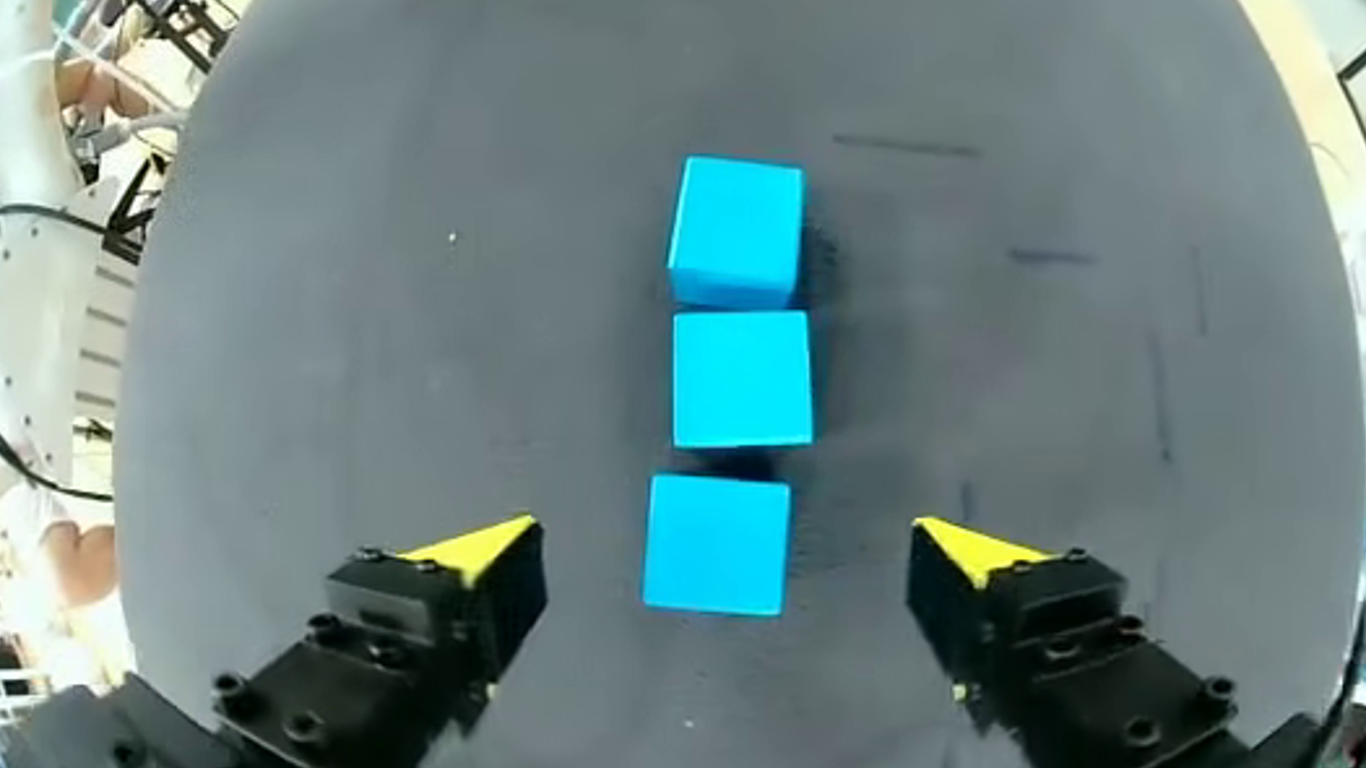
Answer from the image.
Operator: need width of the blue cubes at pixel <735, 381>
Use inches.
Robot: About 1.2 in
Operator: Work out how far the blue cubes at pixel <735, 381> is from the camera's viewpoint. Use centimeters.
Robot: About 11.9 cm
